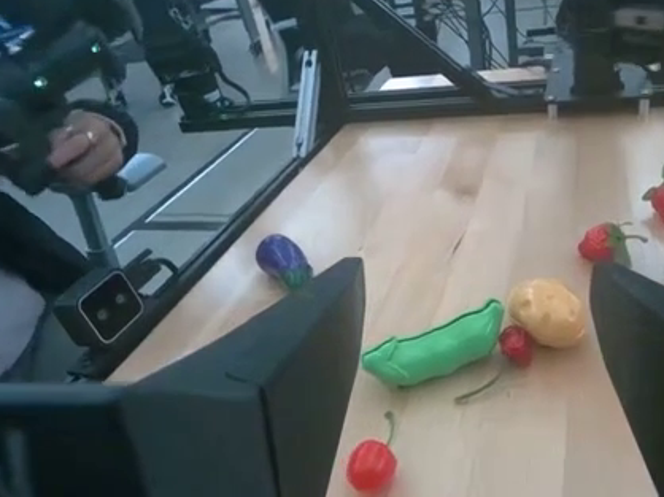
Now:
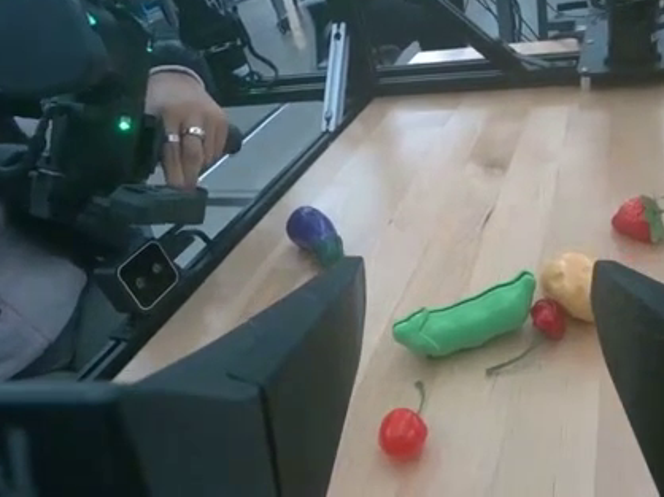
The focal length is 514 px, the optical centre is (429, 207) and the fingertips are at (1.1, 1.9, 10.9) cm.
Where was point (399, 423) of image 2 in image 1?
[368, 454]
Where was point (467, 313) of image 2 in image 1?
[437, 342]
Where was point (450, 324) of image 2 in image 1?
[419, 353]
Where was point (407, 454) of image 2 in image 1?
[376, 486]
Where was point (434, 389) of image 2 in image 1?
[404, 420]
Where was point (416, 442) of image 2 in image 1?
[386, 474]
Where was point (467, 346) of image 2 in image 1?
[437, 375]
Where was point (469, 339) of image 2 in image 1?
[438, 367]
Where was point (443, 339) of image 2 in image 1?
[413, 368]
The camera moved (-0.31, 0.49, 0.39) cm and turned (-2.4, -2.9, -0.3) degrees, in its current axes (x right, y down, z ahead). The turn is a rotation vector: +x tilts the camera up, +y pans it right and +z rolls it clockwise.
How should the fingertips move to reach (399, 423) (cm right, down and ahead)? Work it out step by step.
Match in image 1: (368, 454)
Lens distortion: small
With the camera's turn undone = (368, 454) rotated by (2.4, 2.9, 0.3) degrees = (394, 427)
Shift in x = 394 - 399 = -5 px, too small to triangulate
Depth by eye ~ 27.0 cm
Right of the camera = (x - centre x) * depth / focal length = (399 - 429) * 27.0 / 514 = -1.6 cm
Down from the camera = (y - centre y) * depth / focal length = (423 - 207) * 27.0 / 514 = 11.3 cm
Offset = (right, down, depth) - fingertips = (-1.6, 11.3, 27.0) - (1.1, 1.9, 10.9) = (-2.7, 9.4, 16.1) cm
Would the fingertips close on that exact spot? no
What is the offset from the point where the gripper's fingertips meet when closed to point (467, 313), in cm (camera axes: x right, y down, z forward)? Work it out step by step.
Match in image 1: (437, 342)
Lens distortion: small
With the camera's turn undone = (437, 342) rotated by (2.4, 2.9, 0.3) degrees = (462, 320)
Shift in y = 320 - 313 = 7 px, too small to triangulate
Depth by eye ~ 31.6 cm
Right of the camera = (x - centre x) * depth / focal length = (467 - 429) * 31.6 / 514 = 2.3 cm
Down from the camera = (y - centre y) * depth / focal length = (313 - 207) * 31.6 / 514 = 6.5 cm
Offset = (right, down, depth) - fingertips = (2.3, 6.5, 31.6) - (1.1, 1.9, 10.9) = (1.2, 4.6, 20.7) cm
Would the fingertips close on that exact spot? no
